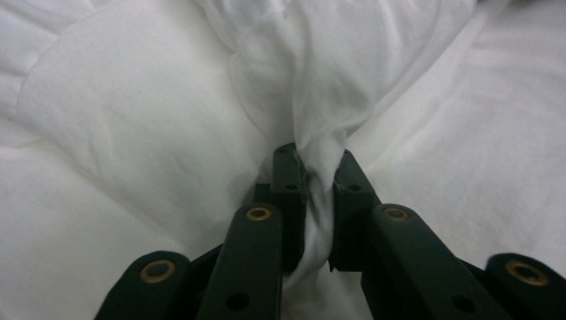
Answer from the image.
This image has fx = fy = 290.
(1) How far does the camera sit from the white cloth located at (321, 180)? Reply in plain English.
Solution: The camera is 8.8 cm from the white cloth located at (321, 180).
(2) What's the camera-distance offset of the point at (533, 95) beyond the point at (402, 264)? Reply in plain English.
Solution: Close to 9.9 cm.
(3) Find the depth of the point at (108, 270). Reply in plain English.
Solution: Looks like 10.0 cm.
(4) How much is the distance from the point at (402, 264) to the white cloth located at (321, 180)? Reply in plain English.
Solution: 3.7 cm
